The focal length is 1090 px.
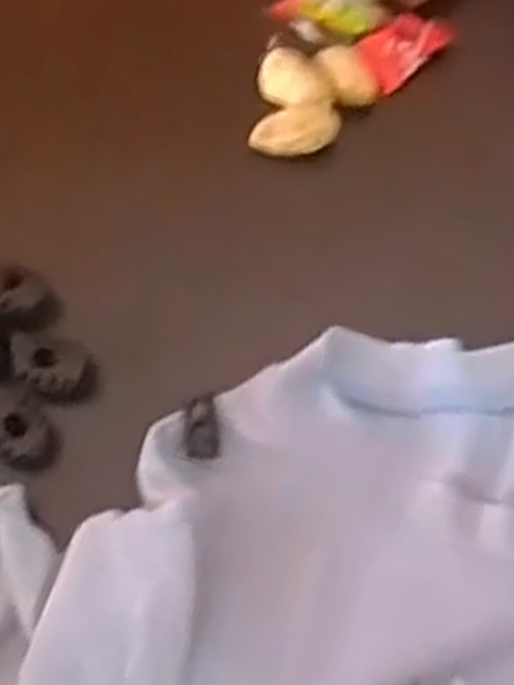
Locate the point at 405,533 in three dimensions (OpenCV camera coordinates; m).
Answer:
(0.040, 0.051, 0.289)

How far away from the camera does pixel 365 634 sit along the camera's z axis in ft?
0.925

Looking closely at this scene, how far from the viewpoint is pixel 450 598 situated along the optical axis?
0.283 m

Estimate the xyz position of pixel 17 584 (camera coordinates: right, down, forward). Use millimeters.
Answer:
(-62, 63, 293)

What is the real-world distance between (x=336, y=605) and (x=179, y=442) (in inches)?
2.54

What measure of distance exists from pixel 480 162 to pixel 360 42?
97mm

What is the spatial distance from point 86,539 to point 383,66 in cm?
18.1

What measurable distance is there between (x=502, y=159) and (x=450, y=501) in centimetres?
18.4

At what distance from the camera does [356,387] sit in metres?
0.313

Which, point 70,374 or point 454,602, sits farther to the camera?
point 70,374

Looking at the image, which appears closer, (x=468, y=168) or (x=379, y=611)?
(x=379, y=611)

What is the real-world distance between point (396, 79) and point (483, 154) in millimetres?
86

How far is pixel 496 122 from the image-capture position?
1.401 ft

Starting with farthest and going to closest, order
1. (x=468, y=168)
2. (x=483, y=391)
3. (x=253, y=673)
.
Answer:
(x=468, y=168) → (x=483, y=391) → (x=253, y=673)

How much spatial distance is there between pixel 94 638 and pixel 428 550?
0.288 ft

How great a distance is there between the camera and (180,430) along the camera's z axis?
0.314 metres

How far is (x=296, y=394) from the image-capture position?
0.312 meters

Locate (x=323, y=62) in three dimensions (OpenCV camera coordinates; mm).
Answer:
(22, -92, 354)

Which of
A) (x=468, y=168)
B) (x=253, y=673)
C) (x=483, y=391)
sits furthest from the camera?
(x=468, y=168)

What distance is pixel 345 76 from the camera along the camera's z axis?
1.157 ft

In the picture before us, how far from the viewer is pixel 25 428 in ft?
1.044

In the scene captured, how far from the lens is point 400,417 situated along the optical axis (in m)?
0.310
